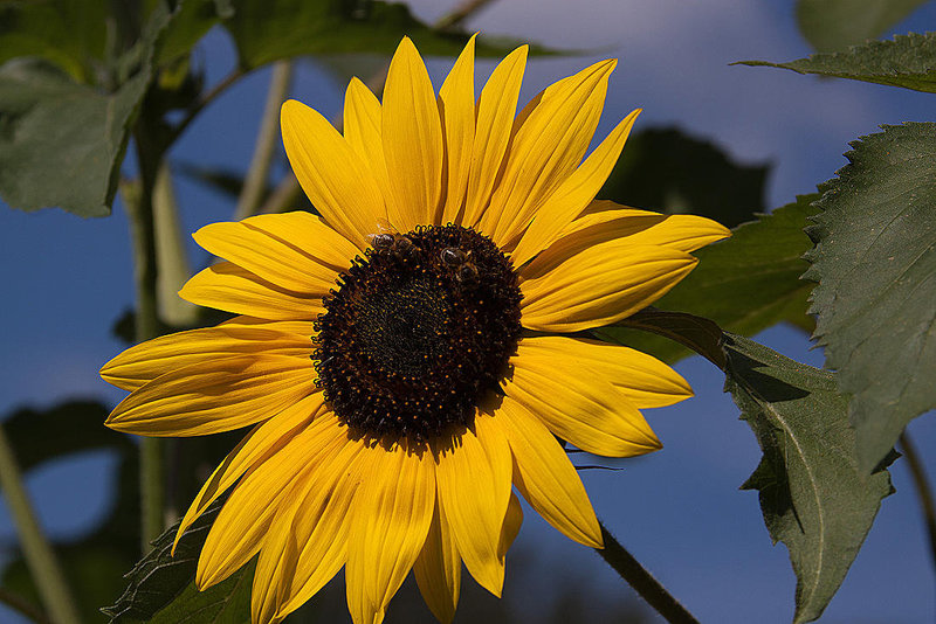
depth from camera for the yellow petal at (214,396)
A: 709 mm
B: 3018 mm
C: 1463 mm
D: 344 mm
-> D
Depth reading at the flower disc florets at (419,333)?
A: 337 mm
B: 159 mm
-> A
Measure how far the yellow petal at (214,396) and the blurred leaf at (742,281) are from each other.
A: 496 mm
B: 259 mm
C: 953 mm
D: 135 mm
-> D
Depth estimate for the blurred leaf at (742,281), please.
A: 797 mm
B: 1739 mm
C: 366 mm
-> C
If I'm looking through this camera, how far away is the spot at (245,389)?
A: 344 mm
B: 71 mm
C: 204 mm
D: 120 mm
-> A
